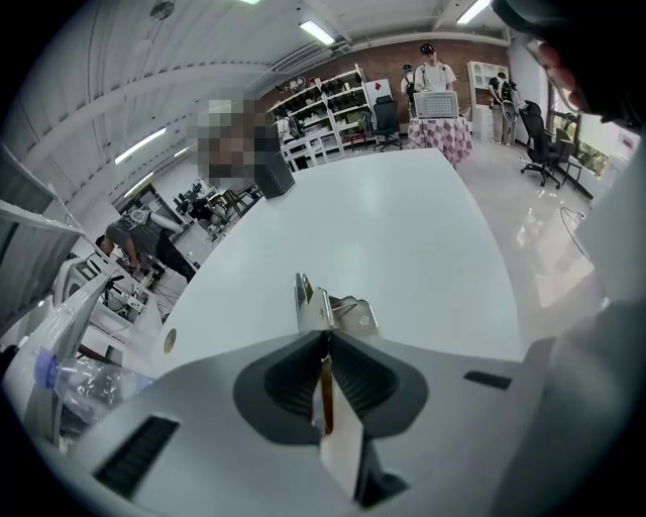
Question: does the tabletop at x=404, y=233 sit closer to the lens than the spot at x=204, y=188 does
True or false?
Answer: true

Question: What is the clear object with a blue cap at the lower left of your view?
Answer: It is a clear plastic bottle lying on its side.

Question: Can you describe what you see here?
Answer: My gripper is in front of a long white table in a bright workshop-like room, with a plastic bottle at the left and several people, shelves and office chairs in the background.

Question: What's the depth to the spot at x=244, y=264?
Answer: roughly 28.0 centimeters

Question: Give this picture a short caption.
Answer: Gripper over a white table in a busy workshop

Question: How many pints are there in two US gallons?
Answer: There are 16 US pints in two US gallons.

